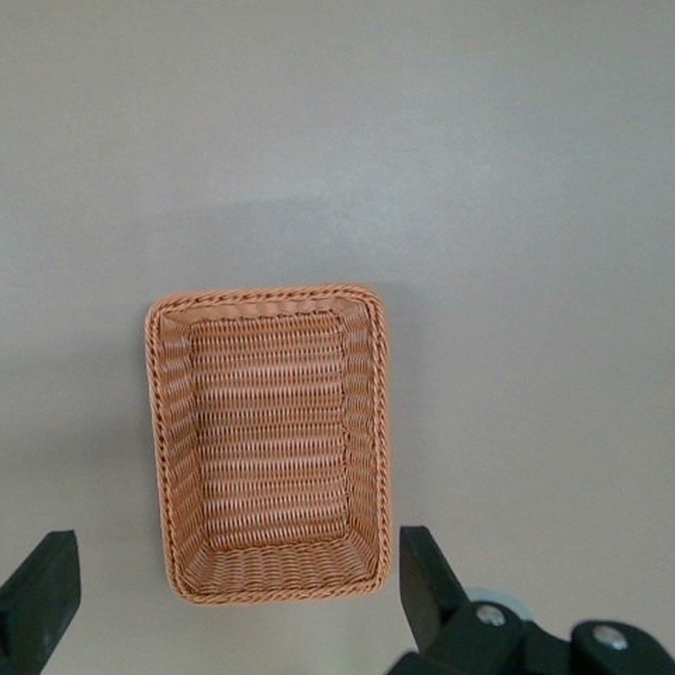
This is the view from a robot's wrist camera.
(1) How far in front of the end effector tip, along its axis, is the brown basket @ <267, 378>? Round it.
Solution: The brown basket @ <267, 378>: 45cm.
